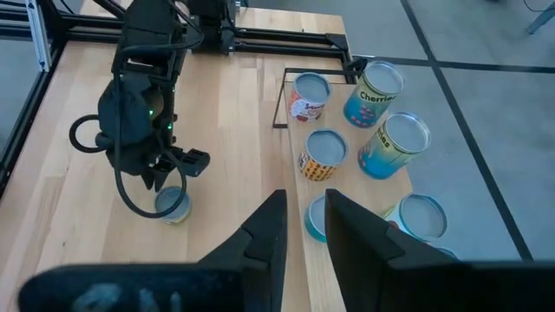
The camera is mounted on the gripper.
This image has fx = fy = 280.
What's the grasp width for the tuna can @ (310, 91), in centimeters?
5.8 centimeters

